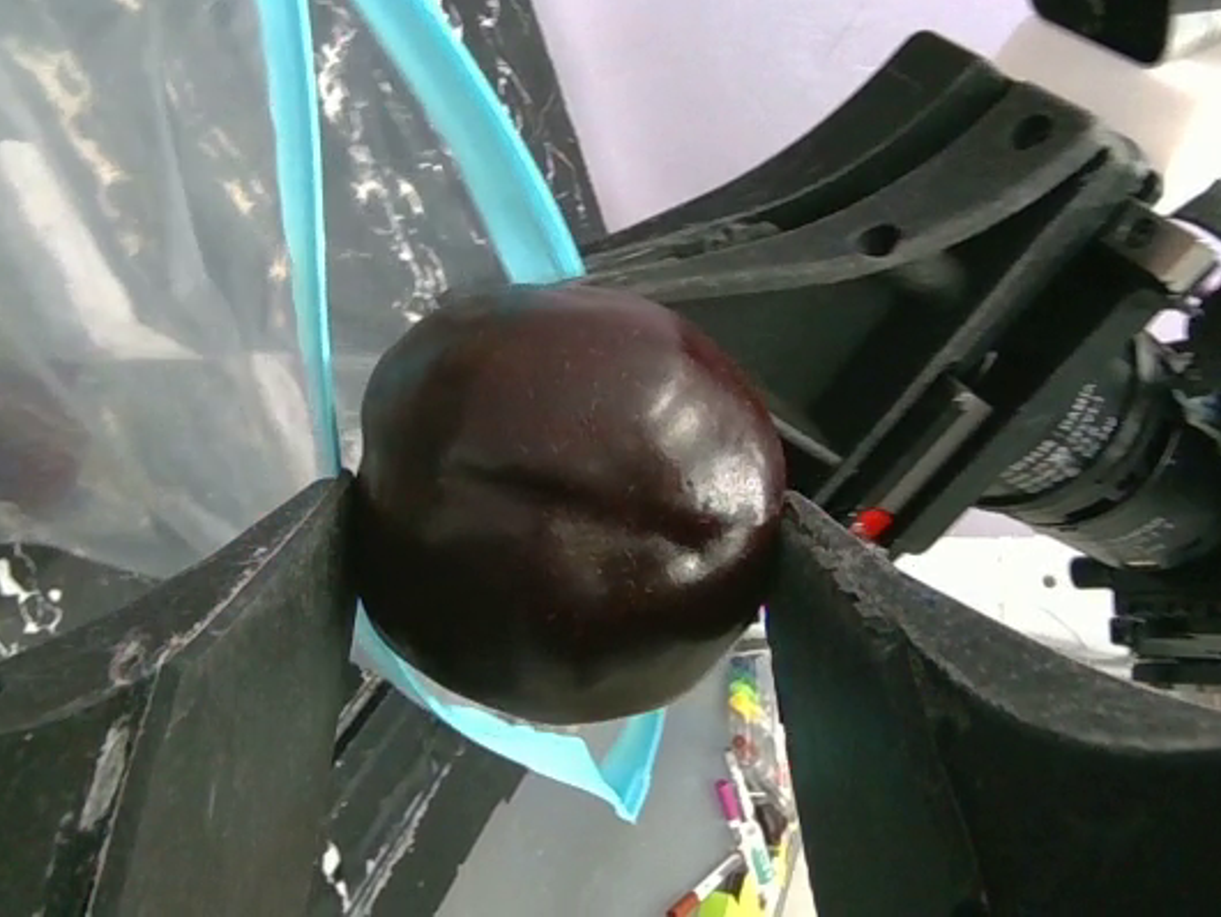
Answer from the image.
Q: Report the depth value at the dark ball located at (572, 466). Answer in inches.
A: Approximately 4.6 in.
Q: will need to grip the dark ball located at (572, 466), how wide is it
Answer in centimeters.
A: Approximately 5.3 cm.
